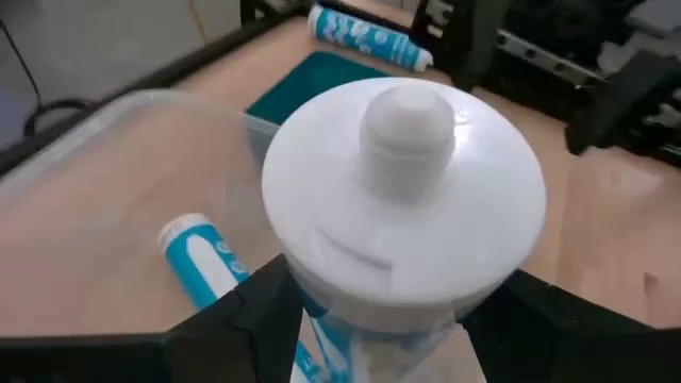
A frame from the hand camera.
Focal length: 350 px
range the spot at pixel <334, 159> to the spot at pixel <505, 301> (centimeters) = 4.8
range the spot at pixel <463, 66> to the spot at pixel <231, 317> (centimeters) = 17.9
range the spot at pixel <136, 194> to the spot at pixel <184, 37> (centimeters) = 202.4
